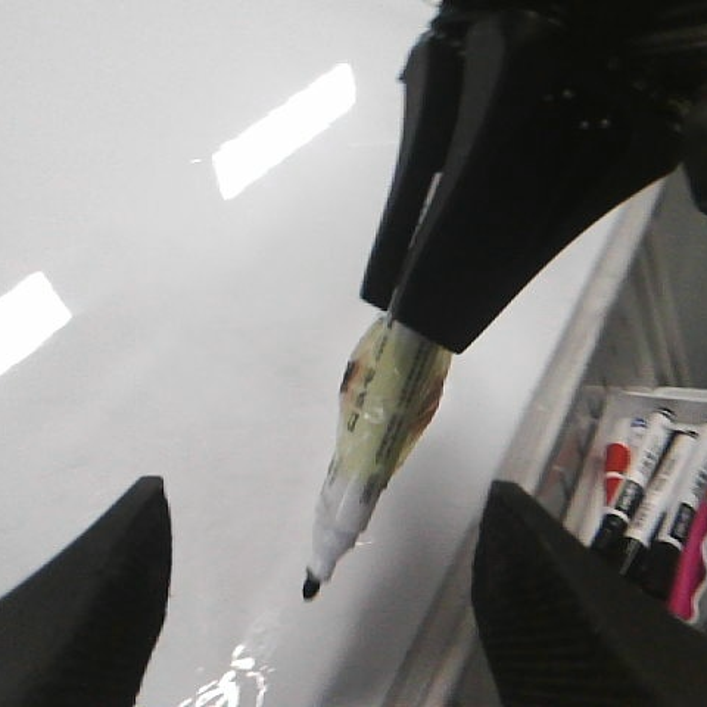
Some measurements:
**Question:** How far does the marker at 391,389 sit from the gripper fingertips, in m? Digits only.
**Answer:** 0.070

